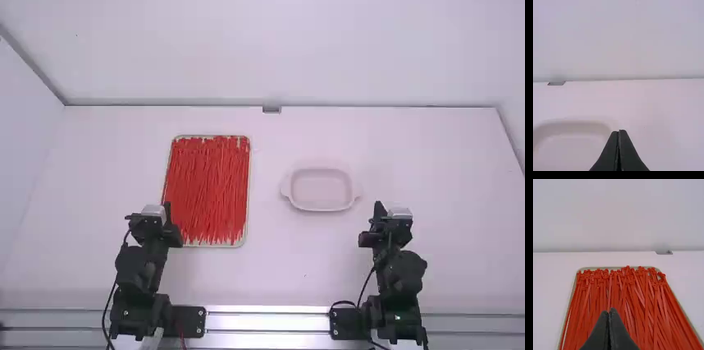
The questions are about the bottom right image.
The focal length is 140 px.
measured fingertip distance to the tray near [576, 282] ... 313 millimetres
